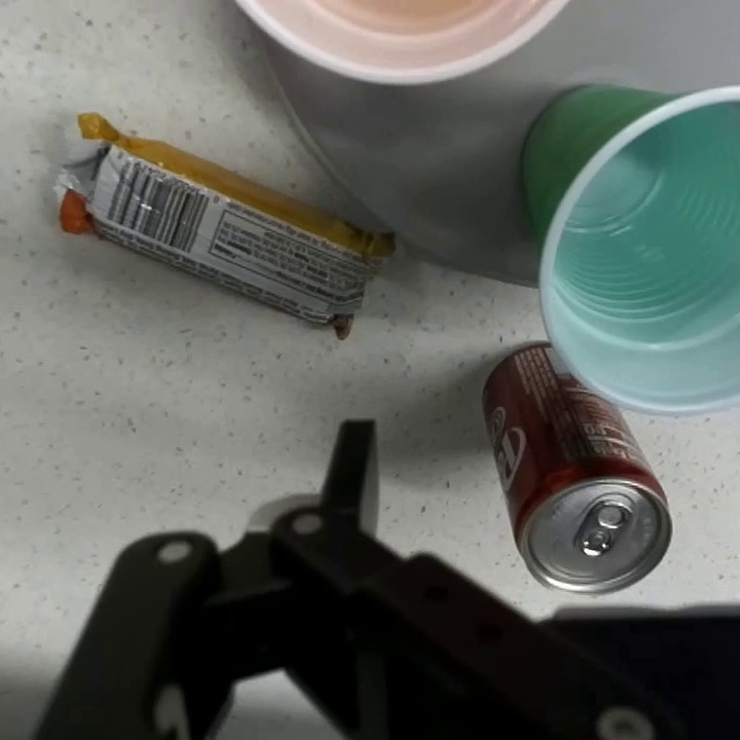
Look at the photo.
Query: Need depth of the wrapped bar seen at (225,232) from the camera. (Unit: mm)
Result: 283mm
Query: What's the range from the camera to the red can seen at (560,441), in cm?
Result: 27.4cm
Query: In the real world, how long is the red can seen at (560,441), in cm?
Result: 11.0cm
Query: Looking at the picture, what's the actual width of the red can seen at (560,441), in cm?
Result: 5.3cm
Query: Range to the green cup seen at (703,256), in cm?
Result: 26.2cm
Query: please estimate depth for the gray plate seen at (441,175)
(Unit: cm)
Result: 29.9cm
